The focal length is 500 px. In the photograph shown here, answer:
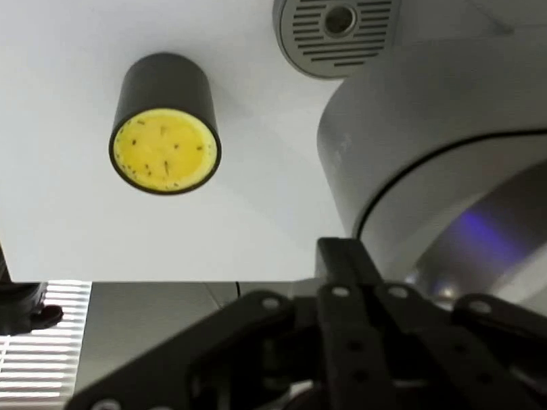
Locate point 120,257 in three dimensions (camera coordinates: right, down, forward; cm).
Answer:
(-19.3, 6.6, 61.5)

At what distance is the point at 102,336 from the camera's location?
1038mm

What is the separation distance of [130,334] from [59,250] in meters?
0.513

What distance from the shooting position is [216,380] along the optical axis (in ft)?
0.325

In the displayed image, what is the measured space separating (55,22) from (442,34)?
31.0cm

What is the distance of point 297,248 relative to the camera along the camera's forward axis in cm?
65.0

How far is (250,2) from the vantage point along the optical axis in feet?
1.401

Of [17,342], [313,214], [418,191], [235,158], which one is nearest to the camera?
[418,191]

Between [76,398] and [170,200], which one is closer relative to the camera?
[76,398]

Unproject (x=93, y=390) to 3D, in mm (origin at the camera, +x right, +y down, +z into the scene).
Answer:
(-33, 34, 89)

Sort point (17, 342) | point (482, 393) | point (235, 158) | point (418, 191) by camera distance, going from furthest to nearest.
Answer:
point (17, 342)
point (235, 158)
point (418, 191)
point (482, 393)

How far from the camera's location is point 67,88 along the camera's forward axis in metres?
0.457

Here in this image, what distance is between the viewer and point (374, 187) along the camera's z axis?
20.9 centimetres

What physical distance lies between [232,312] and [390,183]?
0.368ft

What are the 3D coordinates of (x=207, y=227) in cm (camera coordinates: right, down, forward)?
(-8.0, 2.7, 60.1)

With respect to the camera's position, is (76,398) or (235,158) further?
(235,158)

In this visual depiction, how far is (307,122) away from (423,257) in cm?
35.5

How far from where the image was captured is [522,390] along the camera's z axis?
8.7 cm

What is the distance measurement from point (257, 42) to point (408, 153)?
28.7 cm

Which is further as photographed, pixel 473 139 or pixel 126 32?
pixel 126 32

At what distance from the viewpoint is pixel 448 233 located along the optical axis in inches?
6.82

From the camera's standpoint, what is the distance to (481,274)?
16.3cm

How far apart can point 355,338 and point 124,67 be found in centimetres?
41.1
